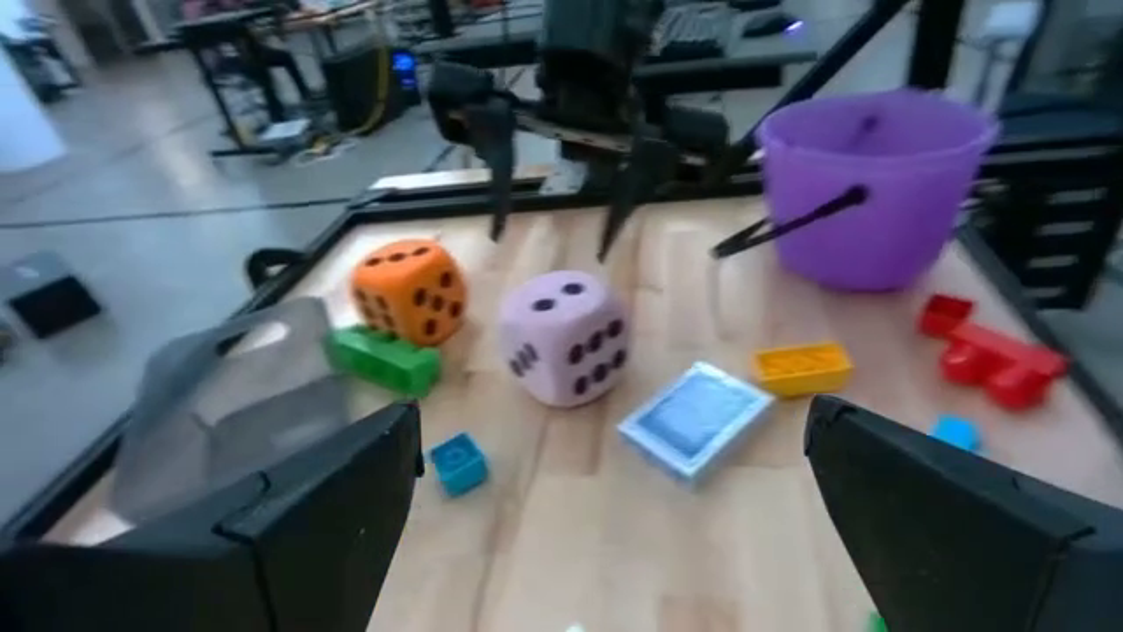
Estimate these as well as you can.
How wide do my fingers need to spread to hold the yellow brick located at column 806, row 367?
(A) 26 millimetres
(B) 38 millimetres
(B)
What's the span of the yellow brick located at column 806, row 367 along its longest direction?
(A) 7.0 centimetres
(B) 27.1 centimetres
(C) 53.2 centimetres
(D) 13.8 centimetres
(A)
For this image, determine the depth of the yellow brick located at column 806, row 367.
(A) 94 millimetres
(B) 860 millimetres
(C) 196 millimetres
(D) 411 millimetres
(D)
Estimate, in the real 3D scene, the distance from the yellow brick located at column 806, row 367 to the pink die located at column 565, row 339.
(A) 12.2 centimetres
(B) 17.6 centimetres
(B)
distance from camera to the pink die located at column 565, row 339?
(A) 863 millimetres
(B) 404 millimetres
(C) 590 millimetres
(B)
